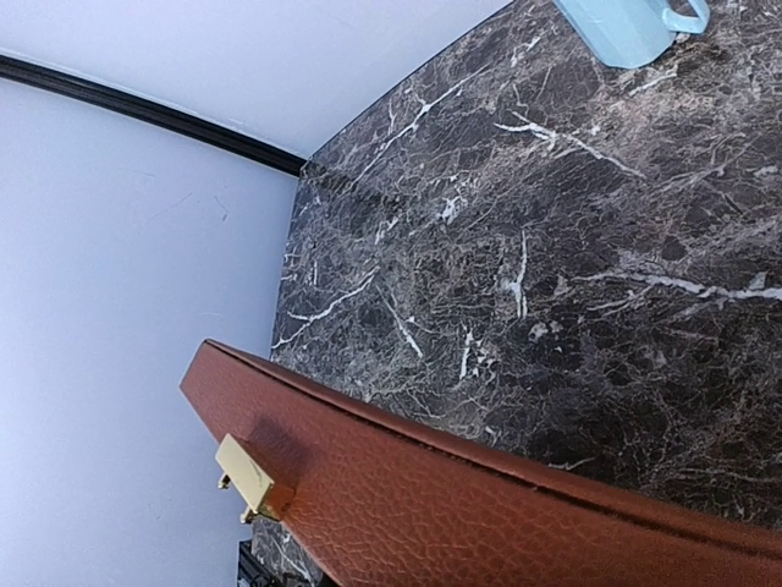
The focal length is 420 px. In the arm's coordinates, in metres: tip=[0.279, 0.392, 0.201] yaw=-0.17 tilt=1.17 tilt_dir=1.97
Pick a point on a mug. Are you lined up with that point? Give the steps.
Mug: at (628, 33)
Spot straight below the gripper: (637, 466)
Gap right in the image: about 0.097 m, ignoring height (the point only appears left of the landing spot because of the viewpoint)
Gap up in the image: about 0.269 m
Image right, in the arm's axes = (cos(yaw), sin(yaw)) = (cos(-0.17), sin(-0.17)) = (0.986, -0.169)
Image up, in the arm's axes = (-sin(yaw), cos(yaw)) = (0.169, 0.986)
Move = gap right * image right + gap up * image up = 0.097 * (0.986, -0.169) + 0.269 * (0.169, 0.986) = (0.141, 0.249) m
Target = tip + move = (0.279, 0.392) + (0.141, 0.249) = (0.420, 0.641) m
Length of the move = sqrt(0.141^2 + 0.249^2) = 0.286 m
Lined up (within 0.02 m)? 0.286 >= 0.02, so no
